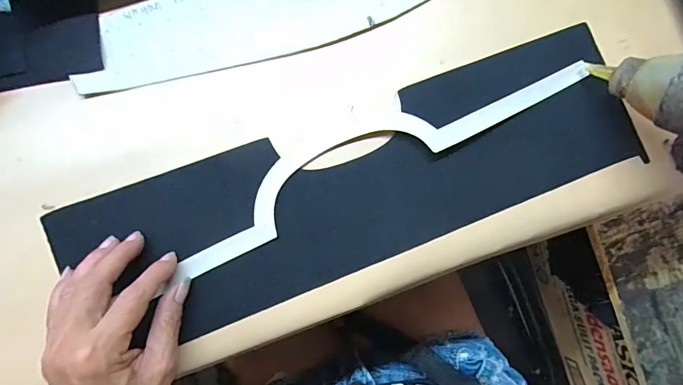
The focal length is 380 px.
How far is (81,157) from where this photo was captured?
278 mm

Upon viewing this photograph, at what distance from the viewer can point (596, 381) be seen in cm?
56.0

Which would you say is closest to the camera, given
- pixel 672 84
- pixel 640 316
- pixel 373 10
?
pixel 672 84

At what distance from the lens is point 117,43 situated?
11.28 inches

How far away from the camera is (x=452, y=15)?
1.003ft

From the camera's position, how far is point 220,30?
29.5cm

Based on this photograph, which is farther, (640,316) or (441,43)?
(640,316)

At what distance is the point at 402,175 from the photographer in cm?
28.7

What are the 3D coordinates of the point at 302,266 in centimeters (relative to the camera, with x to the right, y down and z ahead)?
(-2.8, 5.4, 27.4)

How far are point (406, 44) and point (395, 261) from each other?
0.172 metres

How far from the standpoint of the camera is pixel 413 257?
0.302m

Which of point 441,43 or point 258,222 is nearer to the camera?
point 258,222

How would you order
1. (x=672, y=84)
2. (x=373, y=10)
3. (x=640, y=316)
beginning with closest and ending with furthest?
(x=672, y=84) < (x=373, y=10) < (x=640, y=316)

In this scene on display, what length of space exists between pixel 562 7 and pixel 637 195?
16.5 centimetres

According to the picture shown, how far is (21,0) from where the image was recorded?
263mm

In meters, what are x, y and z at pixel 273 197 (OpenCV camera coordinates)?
(-0.050, 0.004, 0.276)

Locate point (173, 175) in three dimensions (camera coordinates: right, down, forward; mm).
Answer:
(-126, -13, 283)

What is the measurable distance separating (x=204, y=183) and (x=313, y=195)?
83mm

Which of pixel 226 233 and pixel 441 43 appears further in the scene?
pixel 441 43

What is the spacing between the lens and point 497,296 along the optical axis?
73.6 cm

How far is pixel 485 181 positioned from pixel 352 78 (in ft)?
0.420

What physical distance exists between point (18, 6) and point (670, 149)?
0.493 meters

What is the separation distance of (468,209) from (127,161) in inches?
10.03
